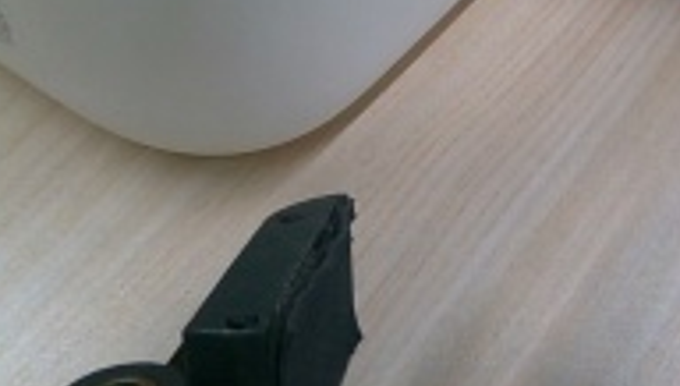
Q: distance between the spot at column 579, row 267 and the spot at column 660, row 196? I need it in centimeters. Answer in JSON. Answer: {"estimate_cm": 2.3}
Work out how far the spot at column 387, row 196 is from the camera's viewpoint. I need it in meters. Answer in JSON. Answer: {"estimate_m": 0.140}
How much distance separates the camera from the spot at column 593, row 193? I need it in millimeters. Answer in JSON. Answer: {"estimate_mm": 139}
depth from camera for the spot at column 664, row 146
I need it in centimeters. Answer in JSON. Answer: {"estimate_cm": 14.4}
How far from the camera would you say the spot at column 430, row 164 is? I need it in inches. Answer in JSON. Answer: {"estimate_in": 5.6}
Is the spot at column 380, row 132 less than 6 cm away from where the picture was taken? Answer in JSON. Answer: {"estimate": false}
